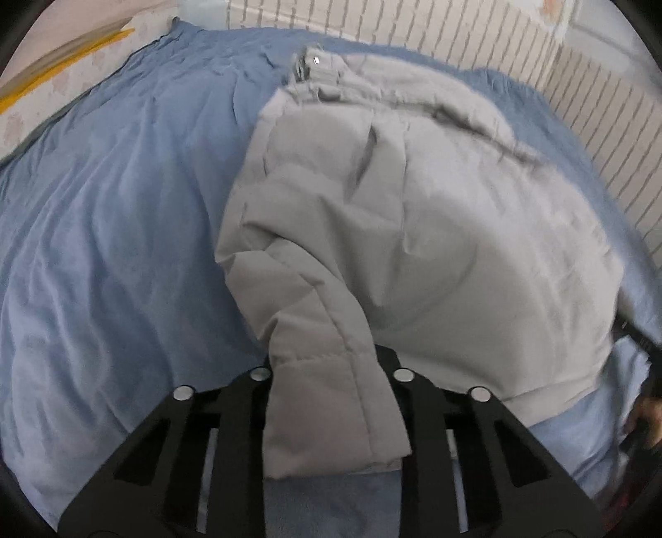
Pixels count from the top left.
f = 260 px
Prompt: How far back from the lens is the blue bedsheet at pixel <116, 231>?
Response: 21 centimeters

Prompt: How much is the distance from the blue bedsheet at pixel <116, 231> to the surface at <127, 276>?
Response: 7 centimeters

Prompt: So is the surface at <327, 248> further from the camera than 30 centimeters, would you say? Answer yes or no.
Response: no

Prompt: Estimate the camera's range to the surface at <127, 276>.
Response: 18 centimeters

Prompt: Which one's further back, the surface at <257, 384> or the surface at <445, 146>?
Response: the surface at <445, 146>

